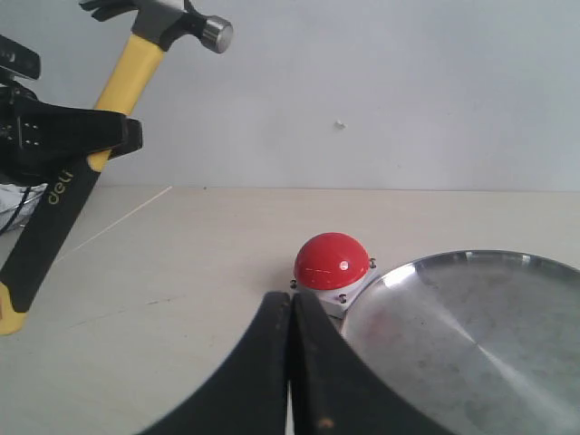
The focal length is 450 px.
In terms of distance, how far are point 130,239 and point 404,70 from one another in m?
0.59

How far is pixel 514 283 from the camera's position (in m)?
0.52

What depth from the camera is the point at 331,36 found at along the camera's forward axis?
69.5 centimetres

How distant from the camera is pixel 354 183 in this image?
32.31 inches

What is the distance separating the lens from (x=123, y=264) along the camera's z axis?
798 mm

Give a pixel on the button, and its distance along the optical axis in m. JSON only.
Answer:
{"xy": [332, 263], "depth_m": 0.522}

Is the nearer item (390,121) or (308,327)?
(308,327)

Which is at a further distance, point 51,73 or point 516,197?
point 51,73

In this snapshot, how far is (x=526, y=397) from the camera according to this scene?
391mm

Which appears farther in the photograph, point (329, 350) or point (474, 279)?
point (474, 279)

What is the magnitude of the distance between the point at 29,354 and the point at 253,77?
0.56 meters

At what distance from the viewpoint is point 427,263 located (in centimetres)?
58.2

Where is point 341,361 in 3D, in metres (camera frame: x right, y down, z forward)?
(0.010, 0.030, 0.082)

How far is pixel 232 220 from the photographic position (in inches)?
32.87

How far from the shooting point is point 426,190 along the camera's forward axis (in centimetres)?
75.8

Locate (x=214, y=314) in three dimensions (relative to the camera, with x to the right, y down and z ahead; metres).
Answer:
(-0.098, 0.150, 0.593)

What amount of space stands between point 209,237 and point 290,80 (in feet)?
1.02

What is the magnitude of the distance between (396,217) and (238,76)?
381 mm
